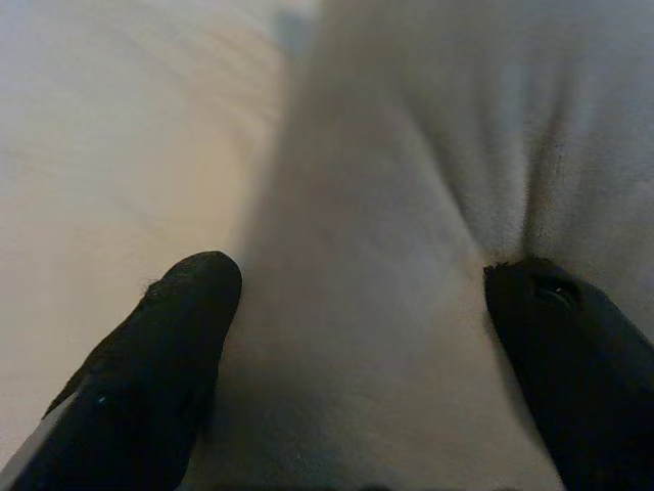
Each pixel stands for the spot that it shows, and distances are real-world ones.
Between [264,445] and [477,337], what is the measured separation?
0.051 m

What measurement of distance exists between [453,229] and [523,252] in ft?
0.056

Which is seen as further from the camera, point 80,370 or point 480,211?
point 480,211

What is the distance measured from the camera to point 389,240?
0.098 meters

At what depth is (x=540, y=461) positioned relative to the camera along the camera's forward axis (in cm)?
8.0

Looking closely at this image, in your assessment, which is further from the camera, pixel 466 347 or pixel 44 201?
pixel 44 201

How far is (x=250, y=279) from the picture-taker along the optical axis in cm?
10.8

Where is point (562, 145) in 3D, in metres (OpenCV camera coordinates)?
(0.056, -0.024, 0.101)

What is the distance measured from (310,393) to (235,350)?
1.9cm

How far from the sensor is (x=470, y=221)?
0.345 ft

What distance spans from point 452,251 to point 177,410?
0.070 m

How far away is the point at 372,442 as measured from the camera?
90 mm

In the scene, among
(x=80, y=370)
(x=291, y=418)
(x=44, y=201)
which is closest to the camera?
(x=80, y=370)

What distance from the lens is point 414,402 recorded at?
93 millimetres

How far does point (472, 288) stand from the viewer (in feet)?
0.320

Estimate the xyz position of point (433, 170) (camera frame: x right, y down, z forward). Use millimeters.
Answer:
(27, -19, 108)

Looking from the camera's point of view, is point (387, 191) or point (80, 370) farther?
point (387, 191)

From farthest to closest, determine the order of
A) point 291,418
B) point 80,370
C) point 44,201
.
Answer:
point 44,201
point 291,418
point 80,370

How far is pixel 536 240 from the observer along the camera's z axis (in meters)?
0.099

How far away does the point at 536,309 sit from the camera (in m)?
0.079

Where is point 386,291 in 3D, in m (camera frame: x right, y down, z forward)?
(0.013, 0.010, 0.094)
